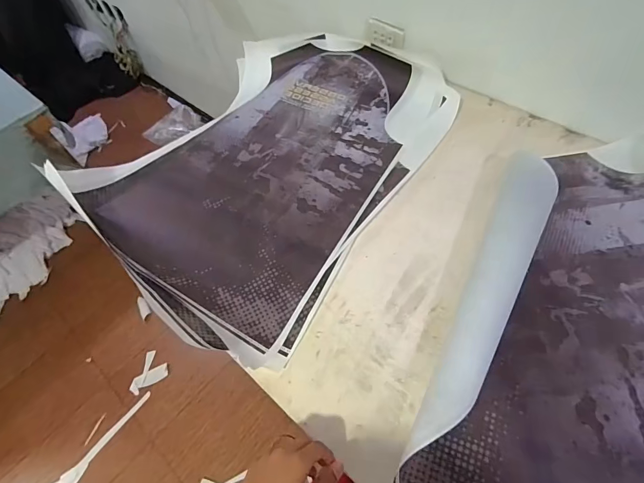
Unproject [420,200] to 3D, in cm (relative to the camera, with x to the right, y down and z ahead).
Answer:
(18.7, -7.9, 68.4)

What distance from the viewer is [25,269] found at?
4.884 feet

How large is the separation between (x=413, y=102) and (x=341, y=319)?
1.736 feet

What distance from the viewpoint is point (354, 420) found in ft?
1.612

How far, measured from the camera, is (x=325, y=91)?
880 mm

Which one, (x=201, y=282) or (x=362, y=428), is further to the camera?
(x=201, y=282)

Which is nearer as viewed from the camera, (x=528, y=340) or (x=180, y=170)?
(x=528, y=340)

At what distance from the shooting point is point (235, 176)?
2.446 feet

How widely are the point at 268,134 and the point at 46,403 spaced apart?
124.4cm

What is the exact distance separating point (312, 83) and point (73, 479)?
4.567ft

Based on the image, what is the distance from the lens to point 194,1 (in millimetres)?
1301

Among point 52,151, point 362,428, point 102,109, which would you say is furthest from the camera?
point 102,109

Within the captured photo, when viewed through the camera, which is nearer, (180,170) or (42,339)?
(180,170)

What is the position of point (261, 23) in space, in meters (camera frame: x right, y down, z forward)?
(-0.223, -0.800, 1.319)

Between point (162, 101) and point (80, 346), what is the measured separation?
138.0 cm

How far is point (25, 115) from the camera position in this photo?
1114 mm

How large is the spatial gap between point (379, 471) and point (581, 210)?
0.560 metres

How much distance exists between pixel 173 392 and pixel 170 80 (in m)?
1.480

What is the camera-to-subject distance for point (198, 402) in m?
1.244

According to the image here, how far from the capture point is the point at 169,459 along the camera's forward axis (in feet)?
3.801

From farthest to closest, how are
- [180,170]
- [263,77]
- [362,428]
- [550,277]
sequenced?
[263,77] → [180,170] → [550,277] → [362,428]

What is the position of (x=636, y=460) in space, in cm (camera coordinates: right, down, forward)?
(39.3, 27.4, 45.0)

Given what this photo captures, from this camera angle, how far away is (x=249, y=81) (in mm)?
1046
